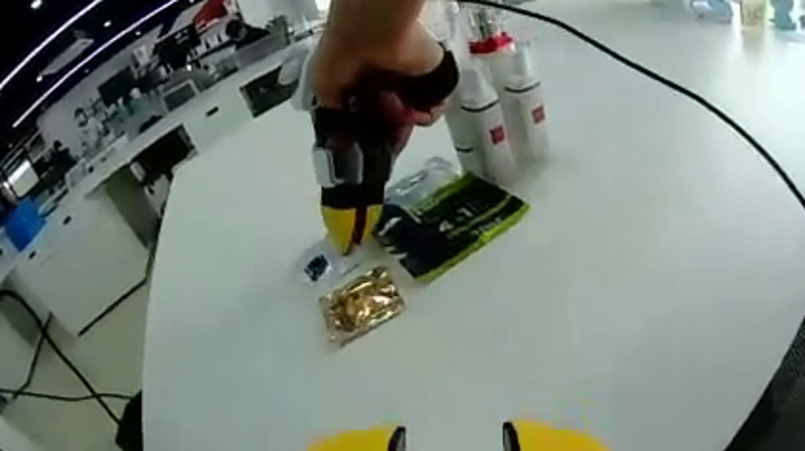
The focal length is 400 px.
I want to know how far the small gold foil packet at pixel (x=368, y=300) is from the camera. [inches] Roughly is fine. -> Roughly 12 in.
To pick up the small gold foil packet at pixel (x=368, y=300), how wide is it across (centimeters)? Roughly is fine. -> 6 cm
